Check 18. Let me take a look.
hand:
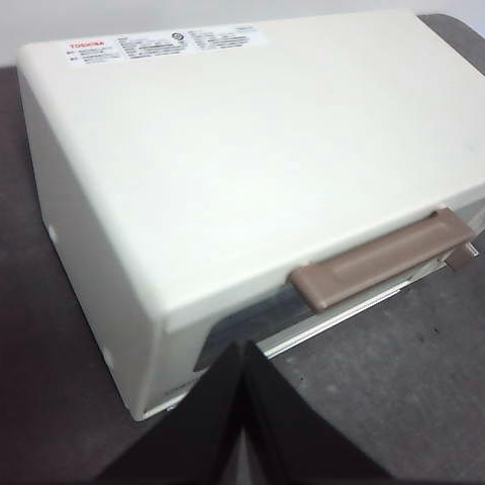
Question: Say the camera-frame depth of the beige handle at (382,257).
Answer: The depth is 10.6 inches.

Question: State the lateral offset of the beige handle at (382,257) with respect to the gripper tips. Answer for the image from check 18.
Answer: Roughly 3.2 inches right.

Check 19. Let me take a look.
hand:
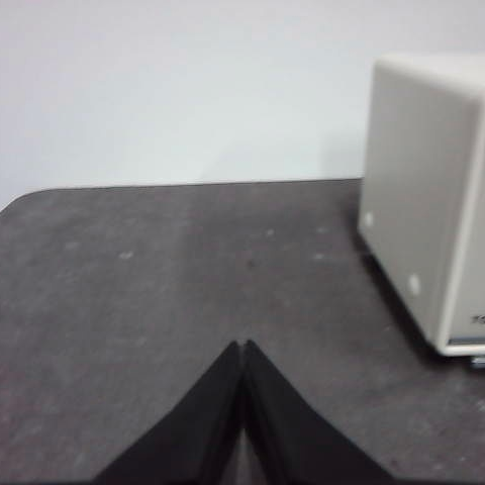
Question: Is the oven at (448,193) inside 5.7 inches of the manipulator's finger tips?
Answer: no

